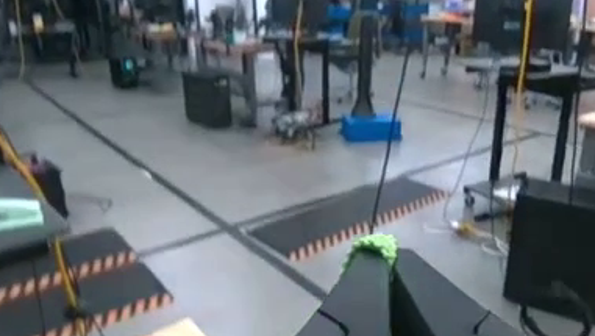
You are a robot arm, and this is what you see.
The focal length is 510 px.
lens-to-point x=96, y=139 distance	504 centimetres.
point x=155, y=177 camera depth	409 centimetres.
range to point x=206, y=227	324 centimetres.
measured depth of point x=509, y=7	273 centimetres.
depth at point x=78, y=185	398 centimetres.
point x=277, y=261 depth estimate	281 centimetres.
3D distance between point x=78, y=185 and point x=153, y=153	78 centimetres.
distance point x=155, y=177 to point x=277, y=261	168 centimetres.
